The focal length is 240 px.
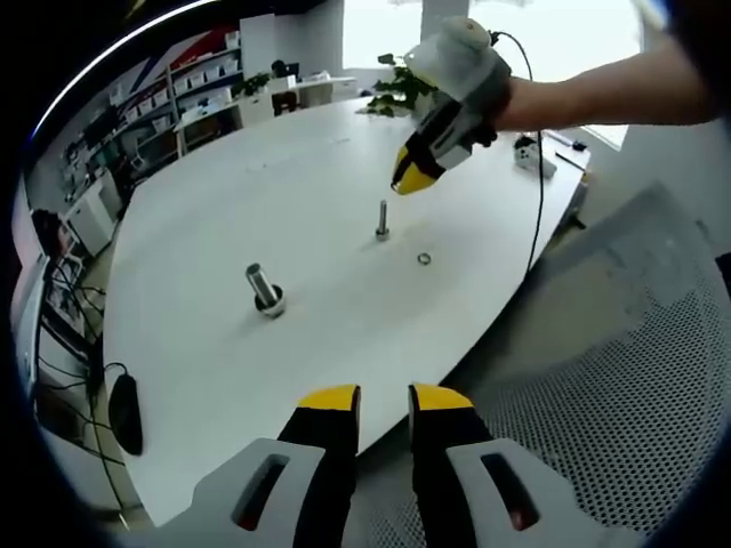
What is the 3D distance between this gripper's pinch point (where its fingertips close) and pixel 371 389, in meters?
0.106

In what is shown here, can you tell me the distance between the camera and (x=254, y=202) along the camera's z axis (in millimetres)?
407

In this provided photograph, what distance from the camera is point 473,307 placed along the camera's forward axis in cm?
27.5

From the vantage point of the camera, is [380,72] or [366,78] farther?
[366,78]

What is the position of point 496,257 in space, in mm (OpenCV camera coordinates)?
(170, -31, 329)

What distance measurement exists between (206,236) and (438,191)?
0.441m

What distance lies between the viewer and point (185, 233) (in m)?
0.355

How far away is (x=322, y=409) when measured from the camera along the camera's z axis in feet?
0.275

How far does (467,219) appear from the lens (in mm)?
381

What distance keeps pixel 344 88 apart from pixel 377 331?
11.182 feet

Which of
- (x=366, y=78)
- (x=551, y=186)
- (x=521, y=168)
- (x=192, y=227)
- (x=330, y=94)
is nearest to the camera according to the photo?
(x=192, y=227)

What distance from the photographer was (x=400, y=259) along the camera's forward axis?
31.9 centimetres

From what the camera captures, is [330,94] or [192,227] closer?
[192,227]

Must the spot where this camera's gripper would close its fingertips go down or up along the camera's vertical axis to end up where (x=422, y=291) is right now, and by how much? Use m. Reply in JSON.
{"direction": "up", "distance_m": 0.035}

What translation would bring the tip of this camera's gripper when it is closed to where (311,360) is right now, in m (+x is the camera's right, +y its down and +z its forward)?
(-0.069, 0.033, 0.106)

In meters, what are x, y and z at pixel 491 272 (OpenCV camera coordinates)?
(0.152, -0.009, 0.310)

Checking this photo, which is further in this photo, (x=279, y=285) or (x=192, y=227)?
(x=192, y=227)

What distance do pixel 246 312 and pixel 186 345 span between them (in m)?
0.099

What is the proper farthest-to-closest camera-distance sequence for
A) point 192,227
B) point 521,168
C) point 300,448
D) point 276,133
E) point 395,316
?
point 276,133 → point 521,168 → point 192,227 → point 395,316 → point 300,448

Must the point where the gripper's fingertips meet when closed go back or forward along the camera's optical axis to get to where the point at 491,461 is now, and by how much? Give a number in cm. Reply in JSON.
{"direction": "back", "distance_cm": 7.2}

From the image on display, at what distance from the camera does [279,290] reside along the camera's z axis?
0.261m

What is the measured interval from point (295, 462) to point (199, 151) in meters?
1.144

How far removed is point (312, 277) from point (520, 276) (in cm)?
28.5

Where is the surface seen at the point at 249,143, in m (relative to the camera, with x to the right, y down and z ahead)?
(-0.458, -0.471, 0.655)

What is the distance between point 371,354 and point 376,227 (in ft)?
0.642

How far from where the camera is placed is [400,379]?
0.221m

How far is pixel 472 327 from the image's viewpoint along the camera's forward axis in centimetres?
25.8
